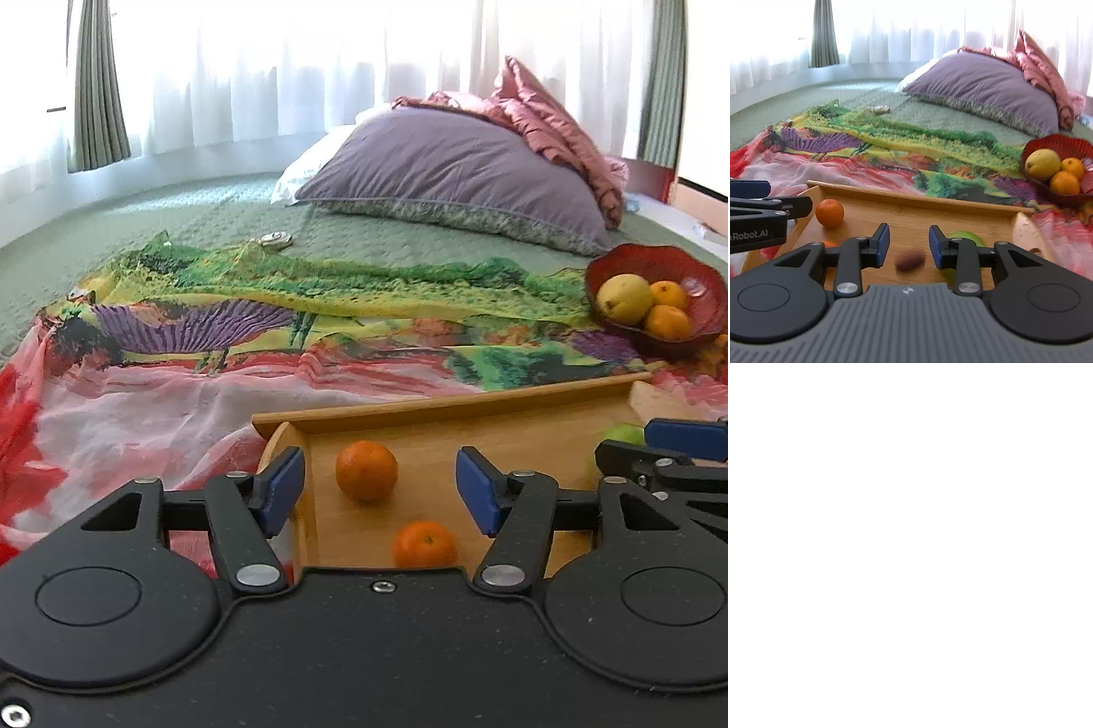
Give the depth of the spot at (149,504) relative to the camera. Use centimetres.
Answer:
8.1
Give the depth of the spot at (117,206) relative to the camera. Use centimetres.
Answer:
117.2
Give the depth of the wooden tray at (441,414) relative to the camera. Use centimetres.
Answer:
32.2
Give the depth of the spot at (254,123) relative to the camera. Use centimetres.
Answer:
127.6
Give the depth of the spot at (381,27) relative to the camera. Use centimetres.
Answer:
106.9
